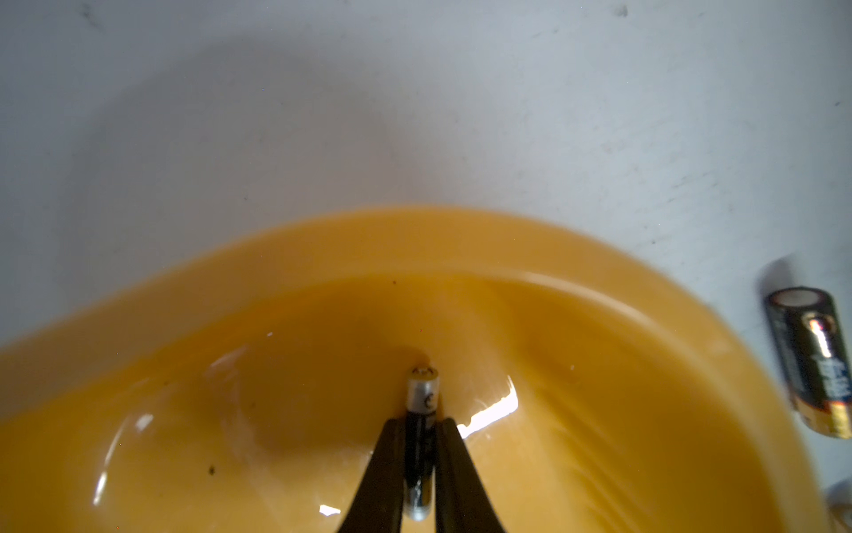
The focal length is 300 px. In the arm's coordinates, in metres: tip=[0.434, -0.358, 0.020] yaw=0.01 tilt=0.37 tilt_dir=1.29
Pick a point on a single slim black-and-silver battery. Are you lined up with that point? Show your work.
Single slim black-and-silver battery: at (420, 443)
Spot straight below the gripper: (422, 430)
Gap right in the picture ~ -0.001 m
Gap up in the picture ~ 0.002 m
Picture right, in the arm's axes = (cos(yaw), sin(yaw)) = (cos(0.01), sin(0.01)) = (1.000, 0.010)
Picture up, in the arm's axes = (-sin(yaw), cos(yaw)) = (-0.010, 1.000)
Move = gap right * picture right + gap up * picture up = -0.001 * (1.000, 0.010) + 0.002 * (-0.010, 1.000) = (-0.001, 0.002) m
Goal = tip + move = (0.434, -0.358) + (-0.001, 0.002) = (0.433, -0.356) m
Length of the move = sqrt((-0.001)**2 + 0.002**2) = 0.002 m
Lined up (within 0.02 m)? 0.002 < 0.02, so yes
